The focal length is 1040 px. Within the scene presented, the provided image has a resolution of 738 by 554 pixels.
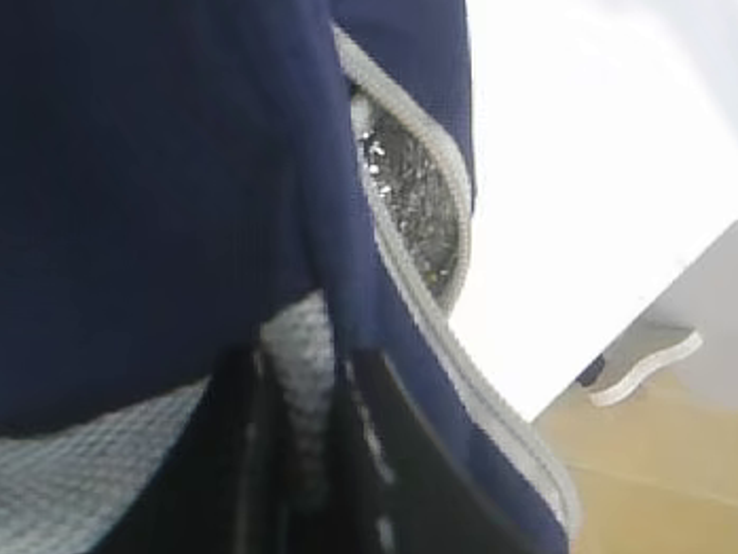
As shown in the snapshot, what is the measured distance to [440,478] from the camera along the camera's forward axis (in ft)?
0.30

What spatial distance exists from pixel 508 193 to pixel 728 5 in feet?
0.60

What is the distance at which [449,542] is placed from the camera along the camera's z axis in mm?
82

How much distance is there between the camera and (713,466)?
1.88m

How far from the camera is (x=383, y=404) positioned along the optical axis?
0.338ft

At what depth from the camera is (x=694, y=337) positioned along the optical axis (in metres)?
1.58

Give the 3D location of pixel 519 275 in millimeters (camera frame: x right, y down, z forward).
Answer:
(61, -1, 431)

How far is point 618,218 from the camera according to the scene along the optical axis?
470mm

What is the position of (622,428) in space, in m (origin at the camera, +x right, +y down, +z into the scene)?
(0.396, 0.233, 1.728)

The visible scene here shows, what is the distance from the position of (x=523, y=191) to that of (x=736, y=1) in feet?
0.60

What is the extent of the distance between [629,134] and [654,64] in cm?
3.9

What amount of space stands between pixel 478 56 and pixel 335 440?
33.7cm

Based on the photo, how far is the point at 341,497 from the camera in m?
0.10

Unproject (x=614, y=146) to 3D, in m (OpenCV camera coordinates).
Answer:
(0.108, -0.058, 0.467)

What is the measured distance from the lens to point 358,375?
0.11 m

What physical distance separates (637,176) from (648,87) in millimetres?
42

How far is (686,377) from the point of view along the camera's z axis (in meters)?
1.75

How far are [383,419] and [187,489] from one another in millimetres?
21

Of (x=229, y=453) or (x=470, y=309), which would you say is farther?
(x=470, y=309)
